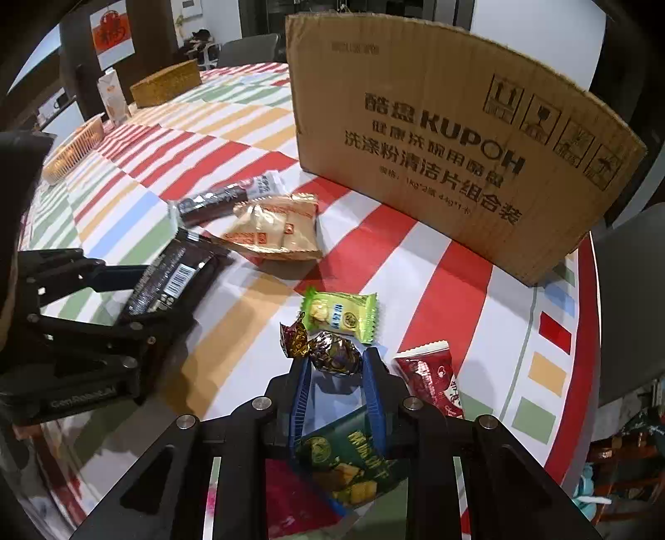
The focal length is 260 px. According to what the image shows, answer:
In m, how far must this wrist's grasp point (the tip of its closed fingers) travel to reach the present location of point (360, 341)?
0.016

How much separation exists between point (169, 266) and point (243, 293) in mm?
60

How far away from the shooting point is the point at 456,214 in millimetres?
161

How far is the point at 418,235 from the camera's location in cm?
18.5

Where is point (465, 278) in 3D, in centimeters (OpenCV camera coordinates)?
(9.2, -0.5, 16.7)

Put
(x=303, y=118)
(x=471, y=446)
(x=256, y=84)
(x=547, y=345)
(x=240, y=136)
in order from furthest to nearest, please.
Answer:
1. (x=256, y=84)
2. (x=240, y=136)
3. (x=303, y=118)
4. (x=547, y=345)
5. (x=471, y=446)

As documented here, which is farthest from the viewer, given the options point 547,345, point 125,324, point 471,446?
point 547,345

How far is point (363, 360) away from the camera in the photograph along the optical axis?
0.113 metres

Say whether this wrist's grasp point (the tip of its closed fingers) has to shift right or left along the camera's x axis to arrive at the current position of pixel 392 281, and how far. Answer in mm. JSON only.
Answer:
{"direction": "right", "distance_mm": 36}

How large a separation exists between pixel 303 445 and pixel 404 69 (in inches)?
7.99

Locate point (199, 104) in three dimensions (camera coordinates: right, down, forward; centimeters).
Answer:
(-28.2, -37.5, 37.4)

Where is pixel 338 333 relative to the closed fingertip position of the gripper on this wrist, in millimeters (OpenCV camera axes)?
(0, -10, 14)

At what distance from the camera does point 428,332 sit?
14.8 centimetres

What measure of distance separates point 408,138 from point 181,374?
0.205 m

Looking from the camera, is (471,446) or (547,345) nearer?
(471,446)

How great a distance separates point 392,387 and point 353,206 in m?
0.151

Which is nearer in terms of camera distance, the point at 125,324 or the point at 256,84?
the point at 125,324

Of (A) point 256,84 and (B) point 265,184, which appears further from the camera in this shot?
(A) point 256,84

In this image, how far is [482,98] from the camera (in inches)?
3.43

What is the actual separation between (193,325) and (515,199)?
8.59 inches

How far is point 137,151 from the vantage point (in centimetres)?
29.1

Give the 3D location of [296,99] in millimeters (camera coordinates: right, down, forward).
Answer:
(-30, -142, 155)

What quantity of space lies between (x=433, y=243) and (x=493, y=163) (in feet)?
0.262

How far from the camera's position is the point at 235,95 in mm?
377

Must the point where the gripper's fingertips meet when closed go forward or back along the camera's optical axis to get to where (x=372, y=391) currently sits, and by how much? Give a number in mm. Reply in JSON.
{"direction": "back", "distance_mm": 39}

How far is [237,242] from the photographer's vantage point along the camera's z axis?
144 mm

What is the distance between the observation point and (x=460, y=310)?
0.155m
